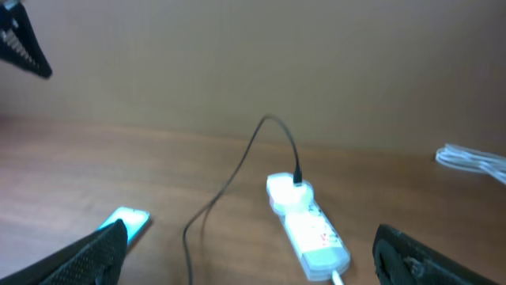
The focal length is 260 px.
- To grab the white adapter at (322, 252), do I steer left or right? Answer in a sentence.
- The white adapter at (322, 252) is positioned to the gripper's right.
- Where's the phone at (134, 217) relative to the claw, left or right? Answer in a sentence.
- With respect to the fingers, the phone at (134, 217) is located on the left.
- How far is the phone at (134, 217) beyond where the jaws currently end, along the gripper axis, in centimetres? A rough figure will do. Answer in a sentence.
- For the fingertips to be even with the phone at (134, 217), the arm must advance 27 cm.
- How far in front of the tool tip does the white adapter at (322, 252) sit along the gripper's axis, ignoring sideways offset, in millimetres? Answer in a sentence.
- Measured along the approach axis, the fingertips are short of the white adapter at (322, 252) by 186 mm.
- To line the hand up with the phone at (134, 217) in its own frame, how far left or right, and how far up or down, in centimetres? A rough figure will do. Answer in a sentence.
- The in-plane displacement from the gripper axis to the phone at (134, 217) amounts to 20 cm to the left and 22 cm down.
